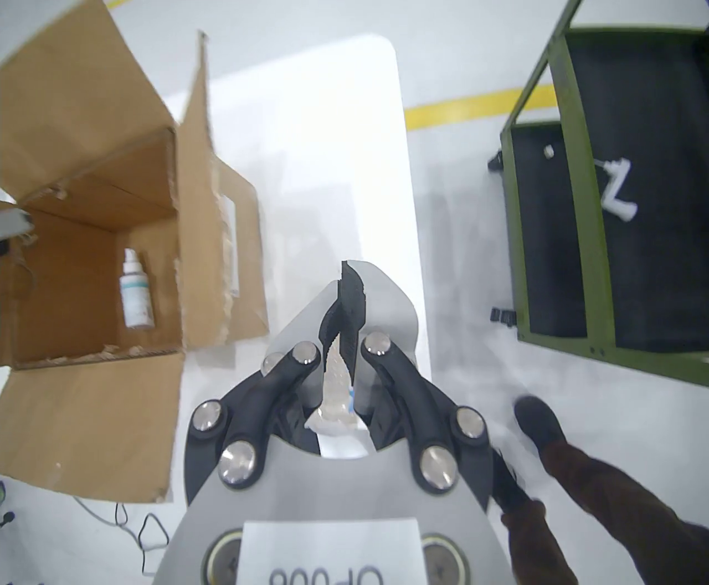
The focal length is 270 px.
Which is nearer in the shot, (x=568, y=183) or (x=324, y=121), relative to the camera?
(x=324, y=121)

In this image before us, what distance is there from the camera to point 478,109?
959mm

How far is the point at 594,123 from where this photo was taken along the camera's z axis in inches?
18.92

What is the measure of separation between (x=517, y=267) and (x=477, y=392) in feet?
1.409

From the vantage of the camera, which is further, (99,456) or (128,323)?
(128,323)

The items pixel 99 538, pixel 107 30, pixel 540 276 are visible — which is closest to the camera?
pixel 107 30

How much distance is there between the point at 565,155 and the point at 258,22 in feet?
4.809

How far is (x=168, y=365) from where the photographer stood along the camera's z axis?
247 mm

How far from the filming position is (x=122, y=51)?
0.735 feet

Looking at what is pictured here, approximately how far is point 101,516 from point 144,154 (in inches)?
70.51

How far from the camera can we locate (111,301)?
0.461 m

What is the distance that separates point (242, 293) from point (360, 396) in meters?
0.292

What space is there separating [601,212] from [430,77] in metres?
0.901

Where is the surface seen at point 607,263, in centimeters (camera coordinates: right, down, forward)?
(45.1, -2.8, 42.1)

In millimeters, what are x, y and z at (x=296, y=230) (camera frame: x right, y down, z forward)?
(-73, -75, 405)

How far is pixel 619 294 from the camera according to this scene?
44.9cm

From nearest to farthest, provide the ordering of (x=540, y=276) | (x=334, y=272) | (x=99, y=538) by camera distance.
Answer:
(x=334, y=272), (x=540, y=276), (x=99, y=538)

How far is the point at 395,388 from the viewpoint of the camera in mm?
77

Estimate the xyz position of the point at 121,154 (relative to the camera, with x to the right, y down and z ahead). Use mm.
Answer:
(-260, -147, 301)

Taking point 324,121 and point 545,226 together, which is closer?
point 324,121

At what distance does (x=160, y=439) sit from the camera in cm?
21.9

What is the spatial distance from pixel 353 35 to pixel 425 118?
1.731ft

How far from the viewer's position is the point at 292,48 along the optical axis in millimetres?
1162
